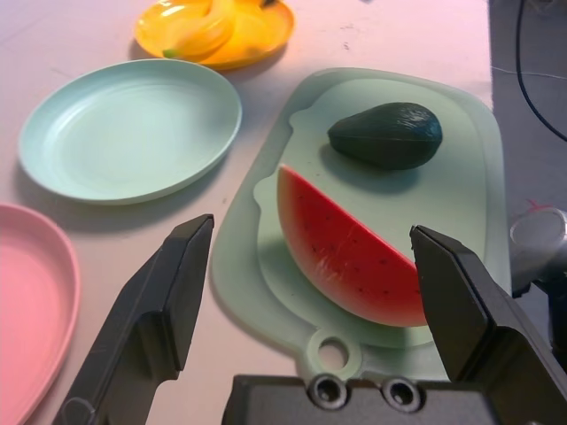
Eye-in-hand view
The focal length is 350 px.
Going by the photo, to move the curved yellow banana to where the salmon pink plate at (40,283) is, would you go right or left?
Left
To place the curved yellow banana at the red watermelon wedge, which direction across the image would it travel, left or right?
Right
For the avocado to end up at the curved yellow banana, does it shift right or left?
Left
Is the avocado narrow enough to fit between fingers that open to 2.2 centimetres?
Nope
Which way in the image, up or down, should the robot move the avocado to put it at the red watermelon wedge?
Down
